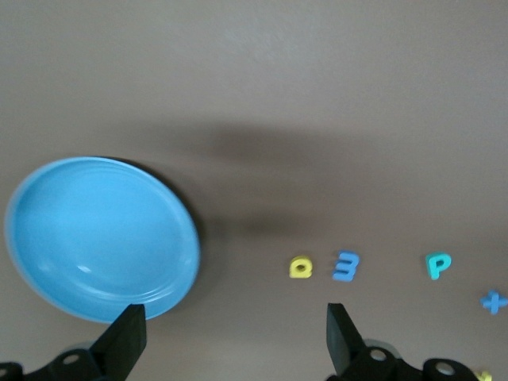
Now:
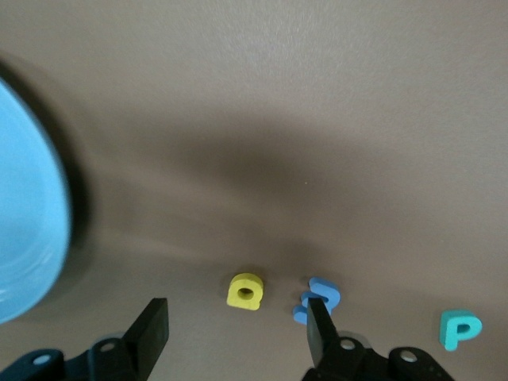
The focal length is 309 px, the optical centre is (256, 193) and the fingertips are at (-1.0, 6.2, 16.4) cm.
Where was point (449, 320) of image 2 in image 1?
[430, 259]
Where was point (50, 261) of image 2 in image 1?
[191, 262]
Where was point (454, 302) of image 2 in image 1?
[430, 247]
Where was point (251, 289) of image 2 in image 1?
[304, 264]
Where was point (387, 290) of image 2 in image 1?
[387, 249]
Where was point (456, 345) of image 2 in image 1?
[438, 275]
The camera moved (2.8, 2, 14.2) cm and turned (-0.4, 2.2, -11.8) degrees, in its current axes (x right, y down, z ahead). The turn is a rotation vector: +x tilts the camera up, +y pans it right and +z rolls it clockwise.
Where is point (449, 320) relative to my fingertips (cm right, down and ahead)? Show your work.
Match in image 1: (430, 259)
Lens distortion: small
Without the rotation = (430, 259) rotated by (0.4, -2.2, 11.8) degrees = (398, 288)
Disparity in x = 398 − 449 = -51 px
Pixels from centre = 398 − 256 = 142 px
Depth = (focal length × move right − pixels from centre × move ahead) / disparity = (309 × 2.8 − 142 × 14.2) / (-51) = (865.2 − 2016.4) / (-51) = -1151.2 / (-51) = 22.6 cm
Right of the camera ≈ 14.3 cm
Down from the camera ≈ 9.4 cm
Offset = (right, down, depth) − fingertips = (14.3, 9.4, 22.6) − (-1.0, 6.2, 16.4) = (15.3, 3.2, 6.2) cm
Between the fingers? no
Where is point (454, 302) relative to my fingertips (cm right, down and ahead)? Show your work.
Match in image 1: (430, 247)
Lens distortion: small
Without the rotation = (430, 247) rotated by (0.4, -2.2, 11.8) degrees = (400, 276)
Disparity in x = 400 − 454 = -54 px
Pixels from centre = 400 − 256 = 144 px
Depth = (focal length × move right − pixels from centre × move ahead) / disparity = (309 × 2.8 − 144 × 14.2) / (-54) = (865.2 − 2044.8) / (-54) = -1179.6 / (-54) = 21.8 cm
Right of the camera ≈ 14.1 cm
Down from the camera ≈ 7.8 cm
Offset = (right, down, depth) − fingertips = (14.1, 7.8, 21.8) − (-1.0, 6.2, 16.4) = (15.1, 1.6, 5.4) cm
Between the fingers? no
